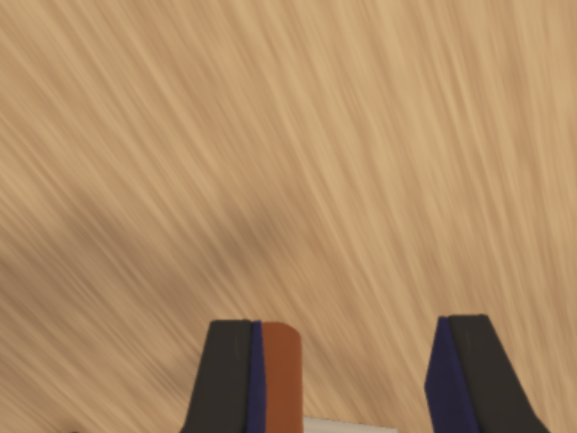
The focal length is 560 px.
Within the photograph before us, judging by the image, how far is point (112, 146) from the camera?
16.3cm

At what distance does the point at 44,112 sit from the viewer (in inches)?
6.15

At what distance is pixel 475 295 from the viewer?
0.663ft

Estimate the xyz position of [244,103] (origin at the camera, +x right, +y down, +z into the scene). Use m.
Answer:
(-0.012, -0.031, 0.154)

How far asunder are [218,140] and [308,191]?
3.2cm

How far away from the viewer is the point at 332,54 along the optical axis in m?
0.145

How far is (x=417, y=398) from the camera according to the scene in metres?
0.242

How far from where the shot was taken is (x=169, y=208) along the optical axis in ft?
0.583

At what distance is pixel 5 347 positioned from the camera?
221 mm

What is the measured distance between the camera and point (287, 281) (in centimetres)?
19.8

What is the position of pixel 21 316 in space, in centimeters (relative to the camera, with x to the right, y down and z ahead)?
(-9.7, 3.6, 20.9)

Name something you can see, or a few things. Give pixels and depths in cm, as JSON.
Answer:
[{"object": "cylinder", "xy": [284, 417], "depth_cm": 18.2}]
